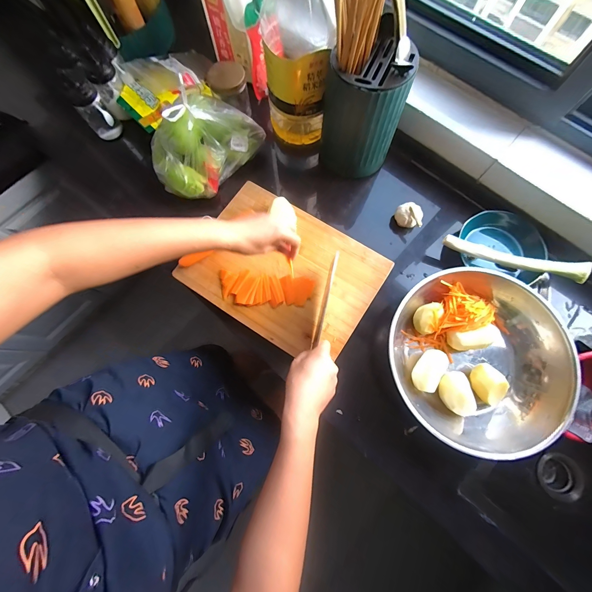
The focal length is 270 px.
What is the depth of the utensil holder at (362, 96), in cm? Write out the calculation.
Edge pixels: (391, 13), (335, 175)
Actual span ~ 33.8 cm
Span in pixels = sqrt((391 - 335)**2 + (175 - 13)**2) = 171 px
Depth = focal length * actual span / span in pixels = 270 * 33.8 / 171 = 53.4 cm
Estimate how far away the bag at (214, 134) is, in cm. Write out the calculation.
Edge pixels: (227, 103), (169, 192)
Actual span ~ 22.1 cm
Span in pixels = sqrt((227 - 169)**2 + (192 - 103)**2) = 106 px
Depth = focal length * actual span / span in pixels = 270 * 22.1 / 106 = 56.3 cm
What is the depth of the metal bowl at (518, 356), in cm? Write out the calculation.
Edge pixels: (486, 269), (486, 460)
Actual span ~ 34.8 cm
Span in pixels = 460 - 269 = 191 px
Depth = focal length * actual span / span in pixels = 270 * 34.8 / 191 = 49.2 cm
